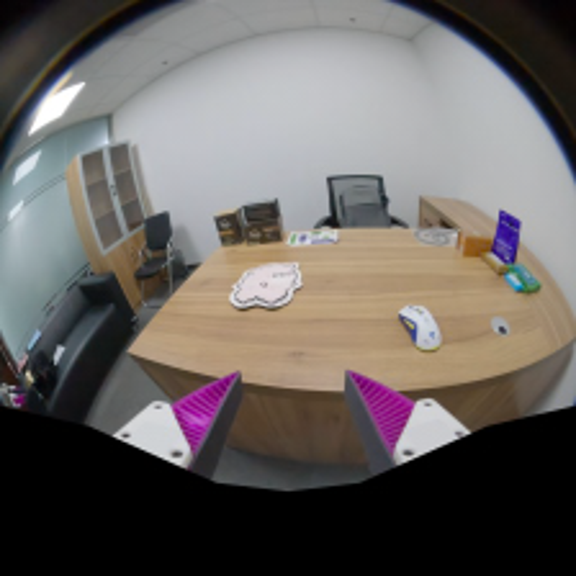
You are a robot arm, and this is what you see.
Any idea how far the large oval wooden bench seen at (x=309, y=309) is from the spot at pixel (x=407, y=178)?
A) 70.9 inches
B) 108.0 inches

A

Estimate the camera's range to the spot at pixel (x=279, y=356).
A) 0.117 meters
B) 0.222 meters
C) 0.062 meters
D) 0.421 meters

D

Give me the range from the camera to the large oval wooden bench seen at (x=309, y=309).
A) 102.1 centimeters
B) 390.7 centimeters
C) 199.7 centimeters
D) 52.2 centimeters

D

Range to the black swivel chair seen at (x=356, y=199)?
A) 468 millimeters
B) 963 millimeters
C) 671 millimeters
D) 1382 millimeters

D

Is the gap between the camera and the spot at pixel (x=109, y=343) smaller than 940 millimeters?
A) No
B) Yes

A

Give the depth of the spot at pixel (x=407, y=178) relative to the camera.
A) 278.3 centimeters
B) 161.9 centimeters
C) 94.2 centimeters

B

